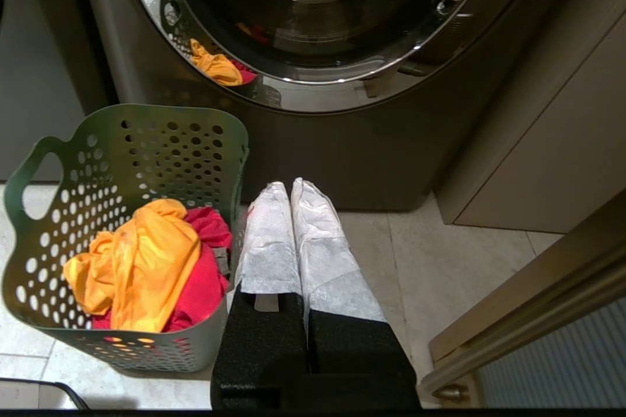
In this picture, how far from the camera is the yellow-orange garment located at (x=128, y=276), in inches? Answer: Somewhere near 23.9in.
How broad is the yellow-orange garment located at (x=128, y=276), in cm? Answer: 21.2cm or so.
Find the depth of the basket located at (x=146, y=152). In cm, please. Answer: The depth is 70.9cm.
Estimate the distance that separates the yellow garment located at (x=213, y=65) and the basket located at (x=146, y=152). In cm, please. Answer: About 21.4cm.
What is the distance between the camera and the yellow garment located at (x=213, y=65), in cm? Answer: Roughly 60.5cm from the viewpoint.
